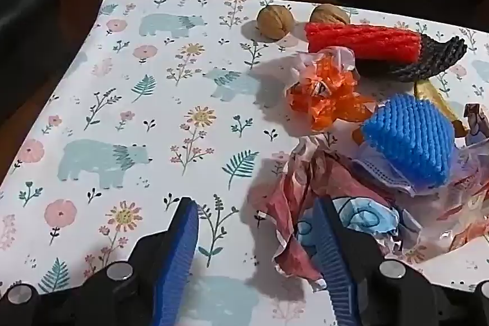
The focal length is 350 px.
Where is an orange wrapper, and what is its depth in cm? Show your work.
Location: (326, 97)
Edges: (305, 66), (345, 121)
Size in pixels = √((345 - 305)² + (121 - 66)²) = 68 px
True size ≈ 4.7 cm
Distance = focal length × true size / size in pixels = 350 × 4.7 / 68 = 24.2 cm
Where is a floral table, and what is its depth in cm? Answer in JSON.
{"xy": [148, 103], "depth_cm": 25.8}
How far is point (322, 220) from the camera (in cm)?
10.9
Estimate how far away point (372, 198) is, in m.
0.165
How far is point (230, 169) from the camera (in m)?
0.220
